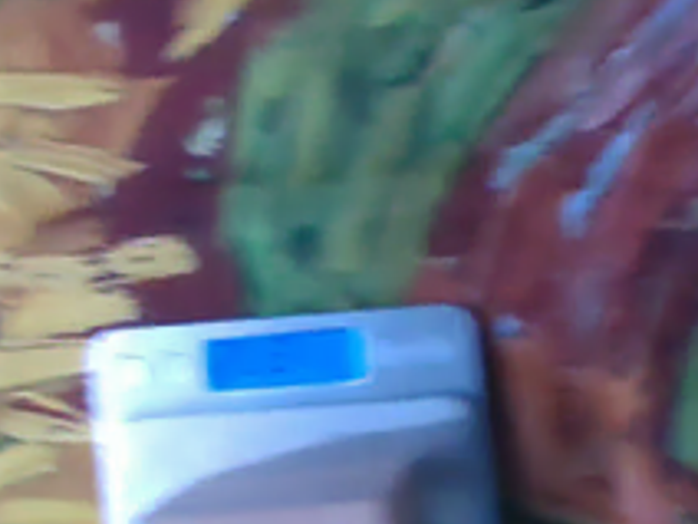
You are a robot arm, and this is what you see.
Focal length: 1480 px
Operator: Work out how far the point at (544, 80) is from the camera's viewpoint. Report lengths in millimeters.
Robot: 404 millimetres
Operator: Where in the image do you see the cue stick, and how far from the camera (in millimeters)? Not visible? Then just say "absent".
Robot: absent
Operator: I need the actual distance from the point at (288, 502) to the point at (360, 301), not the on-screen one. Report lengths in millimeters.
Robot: 78 millimetres
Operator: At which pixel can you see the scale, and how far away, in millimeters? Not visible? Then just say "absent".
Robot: (294, 410), 404 millimetres
